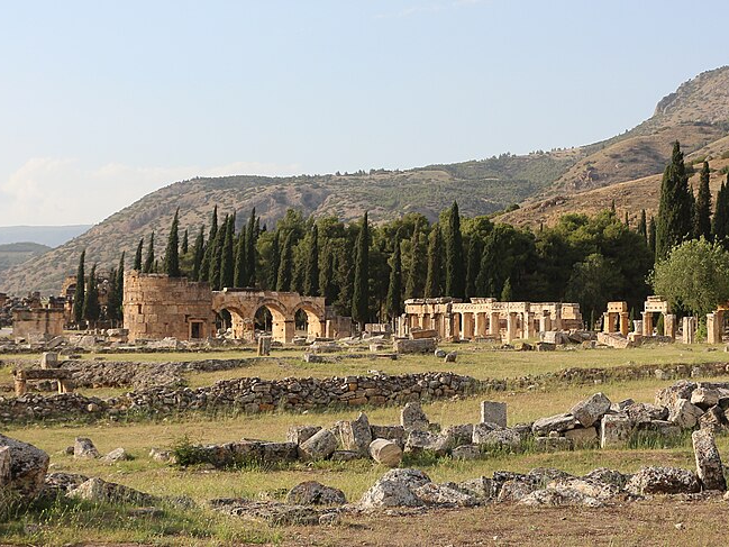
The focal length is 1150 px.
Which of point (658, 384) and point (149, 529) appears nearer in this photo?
point (149, 529)

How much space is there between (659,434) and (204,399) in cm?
972

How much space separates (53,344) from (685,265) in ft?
84.4

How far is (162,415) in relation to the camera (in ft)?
68.9

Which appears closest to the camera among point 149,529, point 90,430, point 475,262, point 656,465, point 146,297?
point 149,529

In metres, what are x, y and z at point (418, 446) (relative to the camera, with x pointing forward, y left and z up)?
(14.06, -0.66, -2.11)

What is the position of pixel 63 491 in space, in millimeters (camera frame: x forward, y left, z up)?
(9989, 2531, -1841)

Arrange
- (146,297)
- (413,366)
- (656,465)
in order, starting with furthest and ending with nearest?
(146,297), (413,366), (656,465)

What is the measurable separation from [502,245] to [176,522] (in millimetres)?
58157

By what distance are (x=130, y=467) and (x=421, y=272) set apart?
168ft

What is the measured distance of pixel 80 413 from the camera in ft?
68.6

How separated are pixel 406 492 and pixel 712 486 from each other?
2.80m

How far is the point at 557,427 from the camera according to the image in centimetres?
1471

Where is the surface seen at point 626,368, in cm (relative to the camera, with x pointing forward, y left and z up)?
(2574, -592, -217)

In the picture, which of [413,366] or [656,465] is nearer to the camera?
[656,465]

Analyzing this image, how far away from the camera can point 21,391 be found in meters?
26.7

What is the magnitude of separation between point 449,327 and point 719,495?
47.5 meters

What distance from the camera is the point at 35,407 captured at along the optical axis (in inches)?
812

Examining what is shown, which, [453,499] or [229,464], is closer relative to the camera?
[453,499]

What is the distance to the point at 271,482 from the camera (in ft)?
39.9

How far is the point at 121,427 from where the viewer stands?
789 inches

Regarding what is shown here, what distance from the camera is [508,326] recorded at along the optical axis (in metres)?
51.3

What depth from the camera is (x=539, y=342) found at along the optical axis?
39872mm
